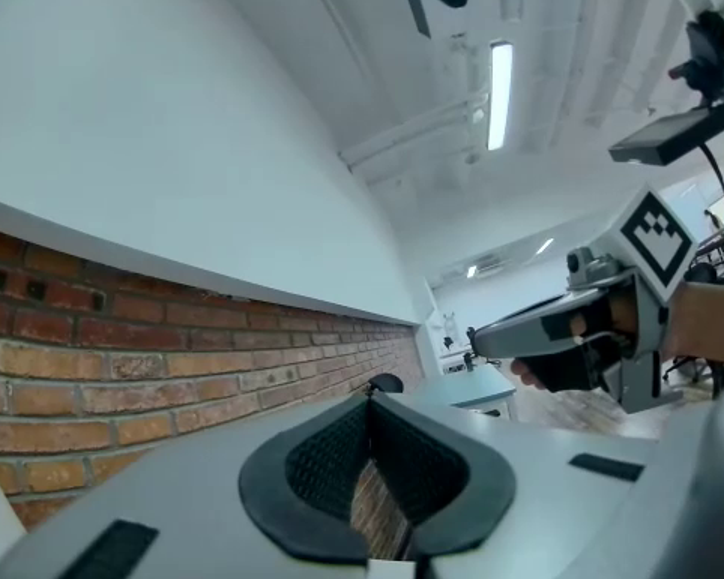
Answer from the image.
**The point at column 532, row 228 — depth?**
About 2.62 m

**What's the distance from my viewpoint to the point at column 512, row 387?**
About 1.18 m

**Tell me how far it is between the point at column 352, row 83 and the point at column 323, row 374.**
About 2.09 m

